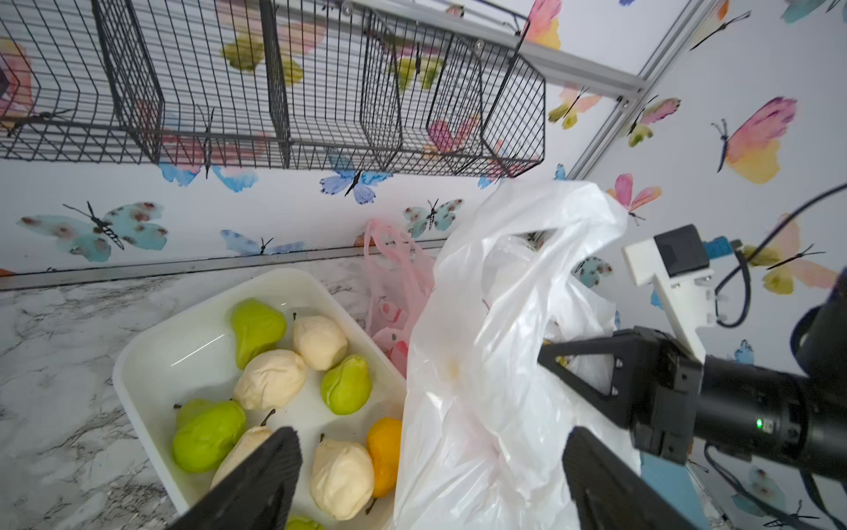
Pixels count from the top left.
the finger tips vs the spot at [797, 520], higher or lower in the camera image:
higher
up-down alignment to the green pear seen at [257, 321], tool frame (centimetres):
down 16
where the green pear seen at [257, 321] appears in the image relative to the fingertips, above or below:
above
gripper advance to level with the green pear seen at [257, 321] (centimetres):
28
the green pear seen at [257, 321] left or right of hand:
left
